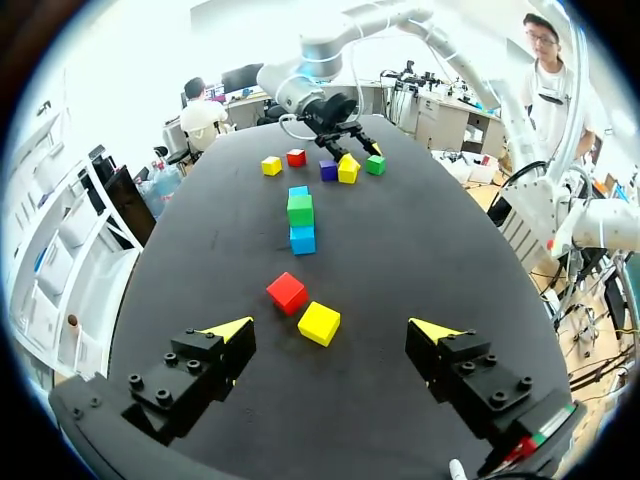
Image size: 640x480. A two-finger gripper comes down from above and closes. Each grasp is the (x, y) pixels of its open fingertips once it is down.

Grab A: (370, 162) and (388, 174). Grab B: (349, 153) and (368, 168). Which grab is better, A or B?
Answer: A

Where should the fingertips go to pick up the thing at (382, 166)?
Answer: [[364, 165], [386, 172]]

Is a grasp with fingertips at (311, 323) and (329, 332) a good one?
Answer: No

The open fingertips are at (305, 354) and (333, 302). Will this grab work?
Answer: Yes

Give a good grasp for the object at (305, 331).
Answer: [[298, 316], [344, 338]]

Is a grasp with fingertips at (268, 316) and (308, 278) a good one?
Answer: Yes

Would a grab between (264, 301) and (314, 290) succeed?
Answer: Yes

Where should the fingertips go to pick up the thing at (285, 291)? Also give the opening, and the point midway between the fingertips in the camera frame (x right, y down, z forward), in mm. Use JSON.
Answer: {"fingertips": [[275, 318], [301, 277]], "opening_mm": 60, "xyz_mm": [-47, 61, 233]}

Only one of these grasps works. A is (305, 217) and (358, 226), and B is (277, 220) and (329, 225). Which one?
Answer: B

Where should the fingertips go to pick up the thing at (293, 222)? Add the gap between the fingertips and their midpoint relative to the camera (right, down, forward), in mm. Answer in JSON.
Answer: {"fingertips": [[283, 227], [322, 224]], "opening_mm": 53, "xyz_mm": [-36, -25, 278]}

